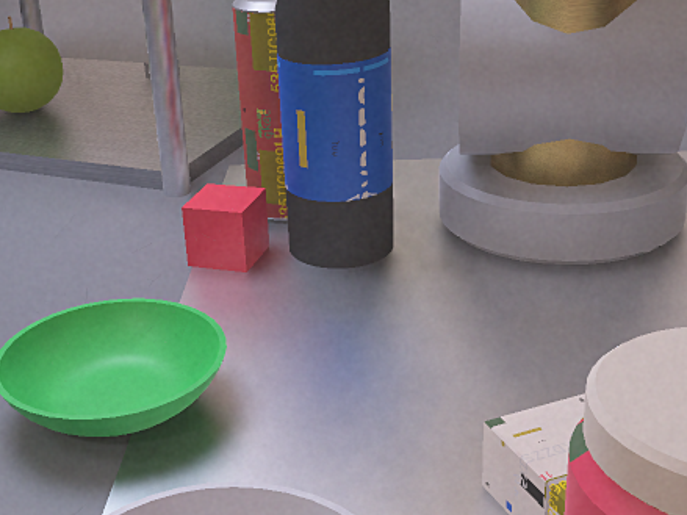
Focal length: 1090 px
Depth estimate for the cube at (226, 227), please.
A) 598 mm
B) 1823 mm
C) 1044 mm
A

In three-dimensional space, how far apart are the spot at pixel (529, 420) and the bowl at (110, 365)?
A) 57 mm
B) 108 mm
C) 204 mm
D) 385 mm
C

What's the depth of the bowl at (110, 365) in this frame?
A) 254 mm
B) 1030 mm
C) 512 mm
C

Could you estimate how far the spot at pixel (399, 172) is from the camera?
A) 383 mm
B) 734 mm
B

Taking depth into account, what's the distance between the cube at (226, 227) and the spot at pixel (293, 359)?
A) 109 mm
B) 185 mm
A

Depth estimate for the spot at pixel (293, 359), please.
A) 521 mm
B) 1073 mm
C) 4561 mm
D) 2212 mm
A

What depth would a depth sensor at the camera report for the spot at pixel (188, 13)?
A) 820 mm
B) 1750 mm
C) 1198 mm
C

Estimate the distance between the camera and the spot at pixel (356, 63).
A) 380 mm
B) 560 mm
B

